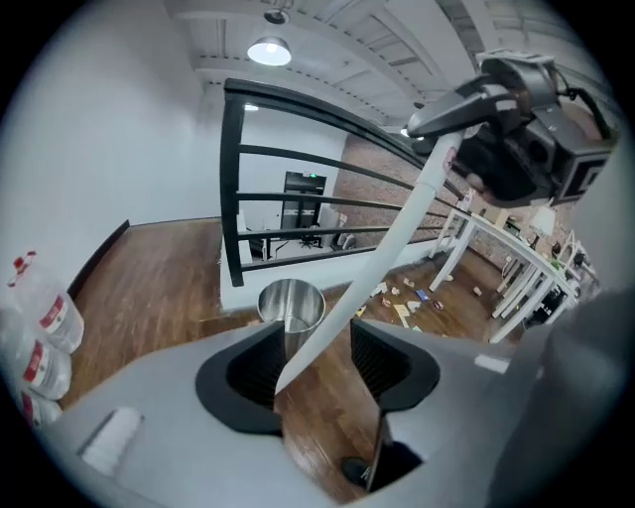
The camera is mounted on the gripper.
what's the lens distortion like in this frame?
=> strong fisheye, dark corners
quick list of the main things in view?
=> A white stick, black gripper jaws, a metal bin, a black railing, clear bottles with red caps, a white table and a second gripper-like device.
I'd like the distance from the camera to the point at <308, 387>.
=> Estimated at 48 cm.
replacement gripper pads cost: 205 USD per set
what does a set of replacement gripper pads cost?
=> A set costs 205 USD.
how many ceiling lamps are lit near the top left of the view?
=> There is one lit lamp there.
